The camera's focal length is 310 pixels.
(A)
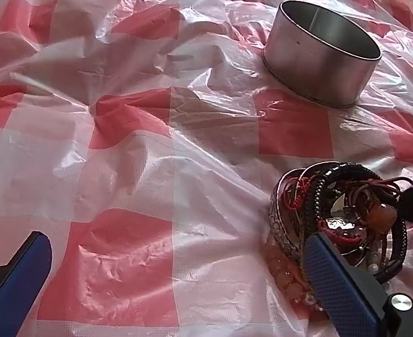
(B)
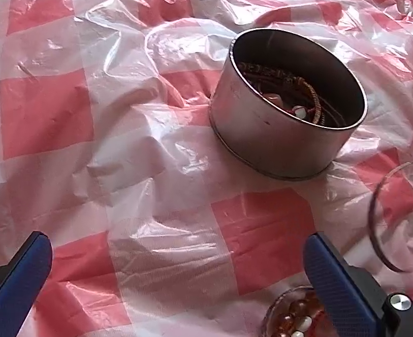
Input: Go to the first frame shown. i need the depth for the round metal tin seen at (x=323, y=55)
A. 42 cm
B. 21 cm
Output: B
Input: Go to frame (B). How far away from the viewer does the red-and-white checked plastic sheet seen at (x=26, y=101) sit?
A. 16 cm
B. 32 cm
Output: A
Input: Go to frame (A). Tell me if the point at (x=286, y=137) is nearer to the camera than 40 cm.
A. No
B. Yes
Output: B
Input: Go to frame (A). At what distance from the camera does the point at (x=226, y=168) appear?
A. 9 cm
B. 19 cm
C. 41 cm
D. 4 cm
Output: B
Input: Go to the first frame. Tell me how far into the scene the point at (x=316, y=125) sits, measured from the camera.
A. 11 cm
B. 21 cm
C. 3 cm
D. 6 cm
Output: B
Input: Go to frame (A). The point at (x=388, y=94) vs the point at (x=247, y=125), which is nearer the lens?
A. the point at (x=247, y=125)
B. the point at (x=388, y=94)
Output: A
